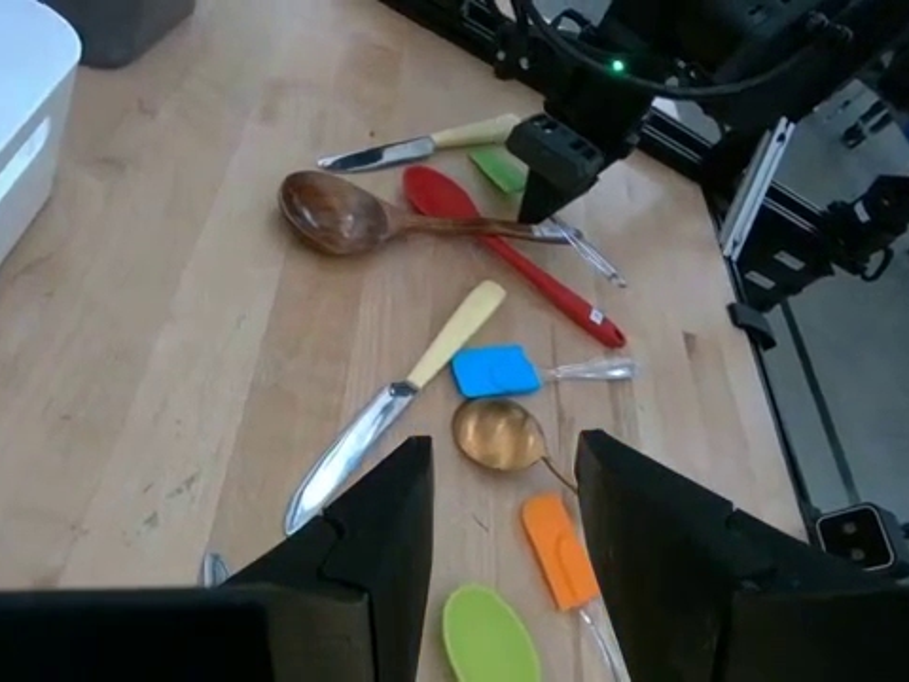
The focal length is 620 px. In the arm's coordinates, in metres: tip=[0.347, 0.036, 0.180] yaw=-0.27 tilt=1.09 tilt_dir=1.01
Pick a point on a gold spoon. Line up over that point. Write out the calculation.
Gold spoon: at (499, 429)
Going straight down, the gripper lands at: (243, 656)
Error right in the image ≈ 0.117 m
Error up in the image ≈ 0.128 m
Image right, in the arm's axes = (cos(yaw), sin(yaw)) = (cos(-0.27), sin(-0.27)) = (0.964, -0.267)
Image up, in the arm's axes = (-sin(yaw), cos(yaw)) = (0.267, 0.964)
Move = error right · image right + error up · image up = 0.117 · (0.964, -0.267) + 0.128 · (0.267, 0.964) = (0.147, 0.092) m
New position = tip + move = (0.347, 0.036) + (0.147, 0.092) = (0.494, 0.128) m
Distance to move = √(0.147² + 0.092²) = 0.173 m
Lined up before the move (within 0.02 m)? 0.173 ≥ 0.02, so no
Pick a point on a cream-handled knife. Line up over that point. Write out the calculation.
Cream-handled knife: at (343, 457)
Going straight down, the gripper lands at: (243, 656)
Error right in the image ≈ 0.030 m
Error up in the image ≈ 0.091 m
Image right, in the arm's axes = (cos(yaw), sin(yaw)) = (cos(-0.27), sin(-0.27)) = (0.964, -0.267)
Image up, in the arm's axes = (-sin(yaw), cos(yaw)) = (0.267, 0.964)
Move = error right · image right + error up · image up = 0.030 · (0.964, -0.267) + 0.091 · (0.267, 0.964) = (0.053, 0.080) m
New position = tip + move = (0.347, 0.036) + (0.053, 0.080) = (0.400, 0.116) m
Distance to move = √(0.053² + 0.080²) = 0.096 m
Lined up before the move (within 0.02 m)? 0.096 ≥ 0.02, so no
